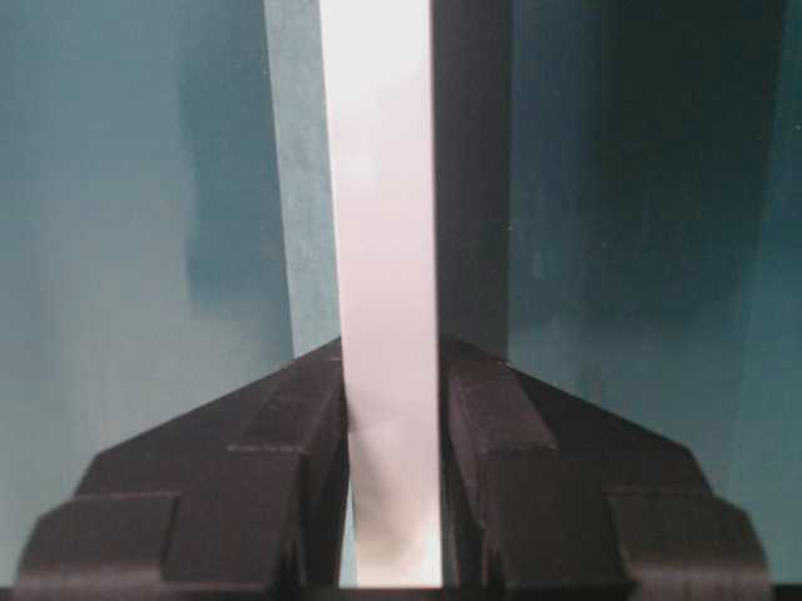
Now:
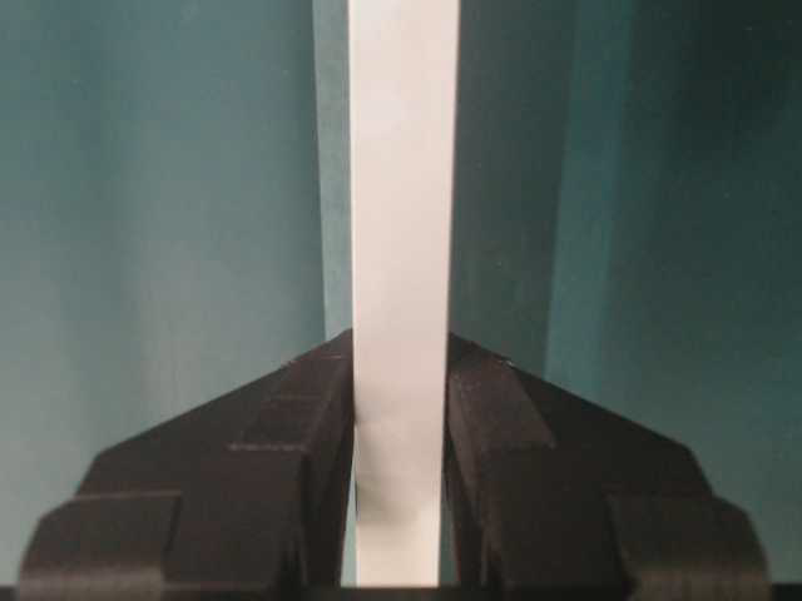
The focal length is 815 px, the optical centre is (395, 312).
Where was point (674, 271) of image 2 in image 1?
[735, 235]
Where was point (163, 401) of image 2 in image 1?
[97, 440]
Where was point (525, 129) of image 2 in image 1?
[534, 59]
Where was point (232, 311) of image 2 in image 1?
[176, 318]
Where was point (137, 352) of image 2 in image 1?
[60, 378]
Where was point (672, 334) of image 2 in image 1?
[736, 320]
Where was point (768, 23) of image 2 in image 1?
out of view
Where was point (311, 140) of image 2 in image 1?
[263, 89]
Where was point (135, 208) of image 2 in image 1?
[47, 190]
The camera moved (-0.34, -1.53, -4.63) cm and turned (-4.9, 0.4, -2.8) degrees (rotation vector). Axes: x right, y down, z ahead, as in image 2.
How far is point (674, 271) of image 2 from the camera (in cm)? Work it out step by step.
In image 1: (735, 235)
Lens distortion: small
Without the rotation = (735, 235) rotated by (4.9, -0.4, 2.8) degrees = (737, 181)
Parallax in y = 181 - 271 = -90 px
Pixels from centre = 181 - 312 = -131 px
Depth = (focal length * move down - pixels from centre * move ahead) / parallax = (815 * (-1.53) - (-131) * (-4.63)) / (-90) = (-1246.95 - 606.53) / (-90) = -1853.48 / (-90) = 20.6 cm
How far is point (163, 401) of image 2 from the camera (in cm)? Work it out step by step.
In image 1: (97, 440)
Lens distortion: small
Without the rotation = (97, 440) rotated by (4.9, -0.4, 2.8) degrees = (89, 355)
Parallax in x = 89 - 163 = -74 px
Pixels from centre = 89 - 395 = -306 px
Depth = (focal length * move right - pixels from centre * move ahead) / parallax = (815 * (-0.34) - (-306) * (-4.63)) / (-74) = (-277.1 - 1416.78) / (-74) = -1693.88 / (-74) = 22.9 cm
